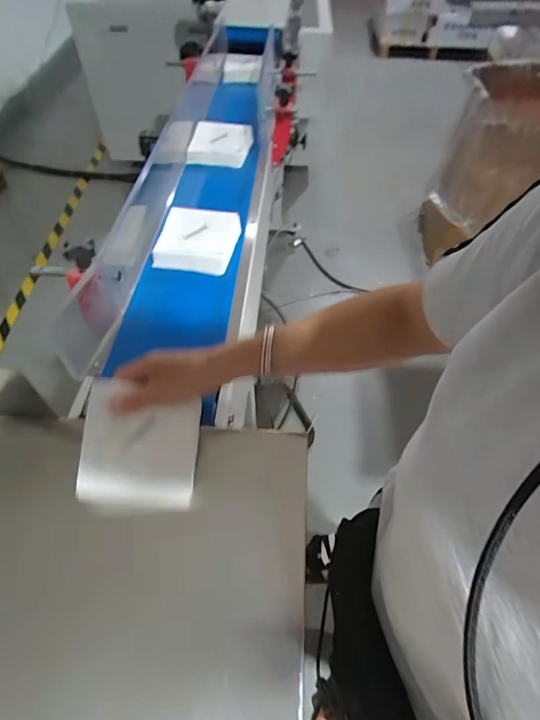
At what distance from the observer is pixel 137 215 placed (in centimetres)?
72.9

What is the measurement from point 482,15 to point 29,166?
2209mm

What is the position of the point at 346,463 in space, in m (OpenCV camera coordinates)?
(0.253, 0.341, 1.380)

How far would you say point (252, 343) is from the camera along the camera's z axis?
0.459 m

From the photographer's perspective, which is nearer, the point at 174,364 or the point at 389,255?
the point at 174,364

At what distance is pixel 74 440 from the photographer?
569mm

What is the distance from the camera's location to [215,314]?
0.738 metres

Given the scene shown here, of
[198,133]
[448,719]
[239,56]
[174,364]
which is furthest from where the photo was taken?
[239,56]

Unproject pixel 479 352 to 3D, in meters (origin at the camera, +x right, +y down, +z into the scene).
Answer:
(0.114, -0.004, 0.229)

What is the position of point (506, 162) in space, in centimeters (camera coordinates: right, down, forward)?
(81.8, -68.3, 145.2)

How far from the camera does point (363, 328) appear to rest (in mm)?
446

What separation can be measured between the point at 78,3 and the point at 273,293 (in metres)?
1.363

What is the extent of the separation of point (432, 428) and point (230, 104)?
1.195m

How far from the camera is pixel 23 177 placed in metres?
2.331

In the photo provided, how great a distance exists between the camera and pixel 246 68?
1142 mm

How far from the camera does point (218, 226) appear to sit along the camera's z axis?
2.376 feet

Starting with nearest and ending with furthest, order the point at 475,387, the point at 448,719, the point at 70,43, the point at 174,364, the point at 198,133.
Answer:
the point at 475,387 < the point at 448,719 < the point at 174,364 < the point at 198,133 < the point at 70,43

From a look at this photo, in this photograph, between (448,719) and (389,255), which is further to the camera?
(389,255)

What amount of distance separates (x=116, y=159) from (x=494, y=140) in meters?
1.963

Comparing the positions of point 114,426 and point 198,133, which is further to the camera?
point 198,133

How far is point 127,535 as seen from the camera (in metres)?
0.611

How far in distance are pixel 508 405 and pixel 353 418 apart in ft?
4.326

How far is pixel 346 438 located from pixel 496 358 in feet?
4.366
